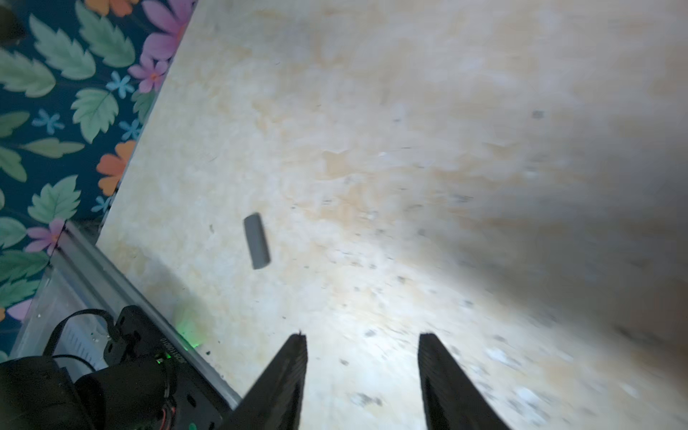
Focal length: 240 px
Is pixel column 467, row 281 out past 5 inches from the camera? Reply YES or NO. YES.
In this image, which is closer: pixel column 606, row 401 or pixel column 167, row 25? pixel column 606, row 401
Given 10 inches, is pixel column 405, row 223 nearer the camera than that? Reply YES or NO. YES.
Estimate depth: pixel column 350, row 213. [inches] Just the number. 9.0
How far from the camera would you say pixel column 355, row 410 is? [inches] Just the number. 8.1
